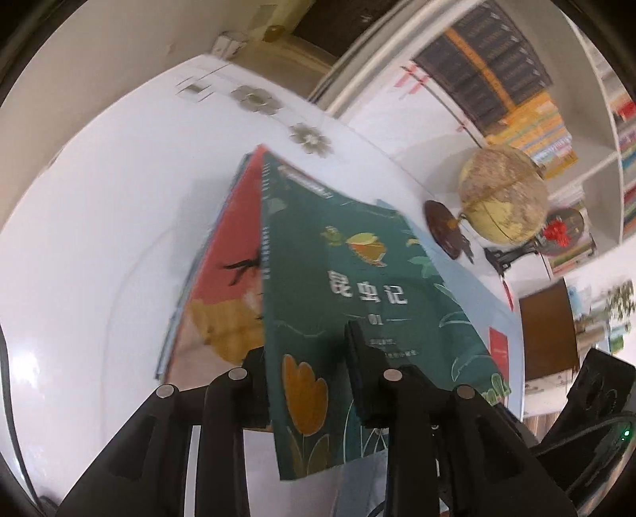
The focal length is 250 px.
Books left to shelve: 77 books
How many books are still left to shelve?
77 books
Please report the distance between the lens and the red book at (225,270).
About 145 mm.
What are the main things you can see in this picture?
Books, a table, a globe, shelves and black gripper jaws
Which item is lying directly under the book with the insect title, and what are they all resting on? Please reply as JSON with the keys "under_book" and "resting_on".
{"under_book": "other picture books", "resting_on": "white surface"}
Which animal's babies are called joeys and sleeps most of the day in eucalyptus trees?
The koala
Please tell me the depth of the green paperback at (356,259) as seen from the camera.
About 180 mm.
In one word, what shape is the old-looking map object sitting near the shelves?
Sphere
